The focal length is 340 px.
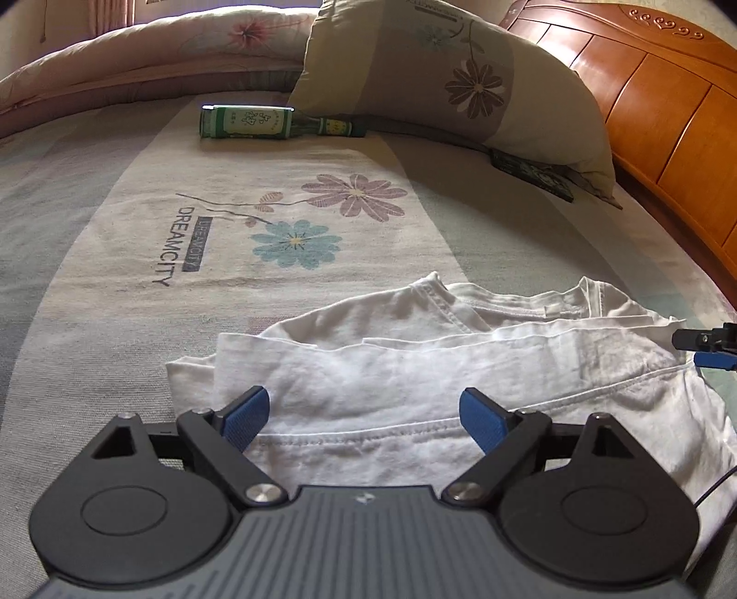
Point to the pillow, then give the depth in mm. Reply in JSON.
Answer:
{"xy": [438, 83], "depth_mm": 448}

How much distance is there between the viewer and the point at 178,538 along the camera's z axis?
0.138ft

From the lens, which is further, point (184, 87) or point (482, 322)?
point (184, 87)

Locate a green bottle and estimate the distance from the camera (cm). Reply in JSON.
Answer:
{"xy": [258, 122], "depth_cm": 40.4}

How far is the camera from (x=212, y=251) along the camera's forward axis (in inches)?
9.91

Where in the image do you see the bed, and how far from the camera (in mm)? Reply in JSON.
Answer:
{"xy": [115, 323], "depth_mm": 184}

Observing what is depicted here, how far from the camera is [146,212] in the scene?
0.880 feet

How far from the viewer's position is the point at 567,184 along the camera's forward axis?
1.798 ft

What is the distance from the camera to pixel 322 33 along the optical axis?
0.424 m

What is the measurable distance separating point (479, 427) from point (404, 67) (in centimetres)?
52.3

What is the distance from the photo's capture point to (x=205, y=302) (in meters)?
0.215

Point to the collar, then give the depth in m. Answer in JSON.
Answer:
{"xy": [498, 309], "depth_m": 0.252}

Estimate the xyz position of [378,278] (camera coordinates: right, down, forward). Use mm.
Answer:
(11, -25, 264)

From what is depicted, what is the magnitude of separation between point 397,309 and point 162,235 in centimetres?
20.6

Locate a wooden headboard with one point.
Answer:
[668, 115]

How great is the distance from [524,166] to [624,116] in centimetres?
60.8

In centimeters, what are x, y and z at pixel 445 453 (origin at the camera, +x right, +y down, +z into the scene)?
(4.0, 7.1, 15.6)

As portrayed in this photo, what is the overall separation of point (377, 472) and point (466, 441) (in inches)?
1.97

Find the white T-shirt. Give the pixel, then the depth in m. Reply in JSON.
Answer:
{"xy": [415, 369], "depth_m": 0.195}

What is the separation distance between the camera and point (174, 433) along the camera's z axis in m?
0.087

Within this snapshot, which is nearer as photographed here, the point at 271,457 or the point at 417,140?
the point at 271,457

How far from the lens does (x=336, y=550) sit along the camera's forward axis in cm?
4.4
